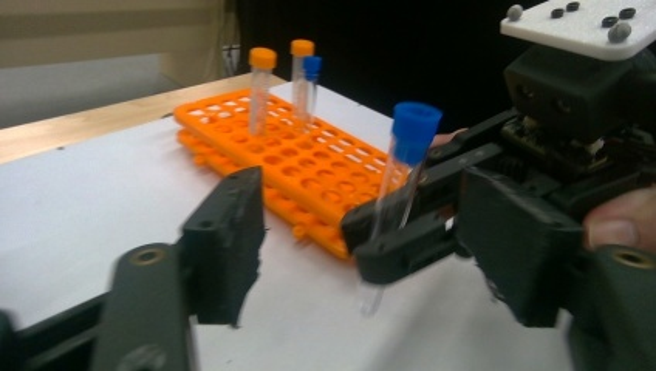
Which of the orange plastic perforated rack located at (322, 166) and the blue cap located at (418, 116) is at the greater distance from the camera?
The orange plastic perforated rack

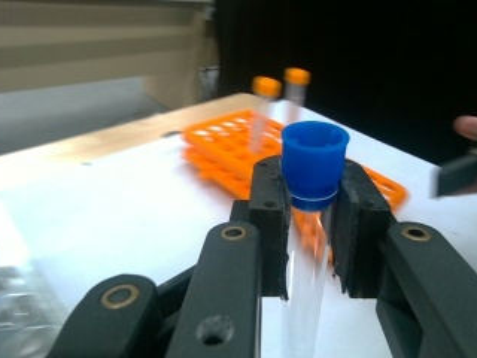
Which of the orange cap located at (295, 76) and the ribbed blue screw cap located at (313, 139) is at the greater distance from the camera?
The orange cap

